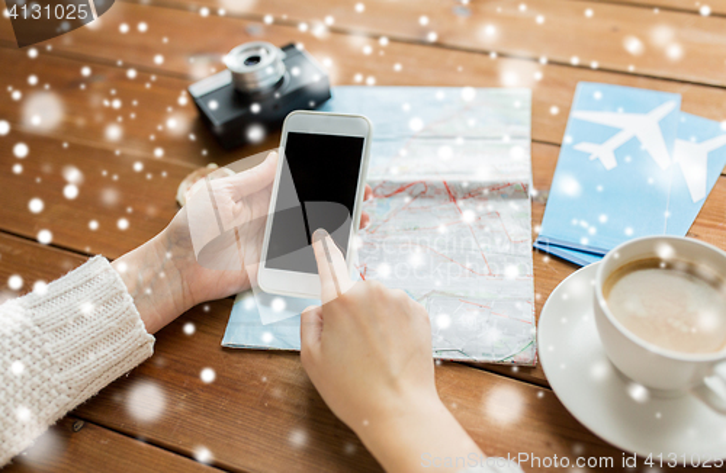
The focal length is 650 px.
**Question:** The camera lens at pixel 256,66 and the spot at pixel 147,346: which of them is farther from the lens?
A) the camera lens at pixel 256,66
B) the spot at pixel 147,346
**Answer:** A

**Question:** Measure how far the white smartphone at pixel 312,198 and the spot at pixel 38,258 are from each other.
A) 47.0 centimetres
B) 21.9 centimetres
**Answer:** B

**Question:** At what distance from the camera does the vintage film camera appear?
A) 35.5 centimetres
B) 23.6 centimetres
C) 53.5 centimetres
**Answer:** C

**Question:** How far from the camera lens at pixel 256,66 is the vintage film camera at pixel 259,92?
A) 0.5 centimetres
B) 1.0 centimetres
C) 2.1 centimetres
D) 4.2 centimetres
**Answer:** C

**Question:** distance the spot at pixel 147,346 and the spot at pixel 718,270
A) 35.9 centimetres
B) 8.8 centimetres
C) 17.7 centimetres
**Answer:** A

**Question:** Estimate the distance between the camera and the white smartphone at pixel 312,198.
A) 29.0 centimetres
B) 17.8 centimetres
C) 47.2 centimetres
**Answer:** C

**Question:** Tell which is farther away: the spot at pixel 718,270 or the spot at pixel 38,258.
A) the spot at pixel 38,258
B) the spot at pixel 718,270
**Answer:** A

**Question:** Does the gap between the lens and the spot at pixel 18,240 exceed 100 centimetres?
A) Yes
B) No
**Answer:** B

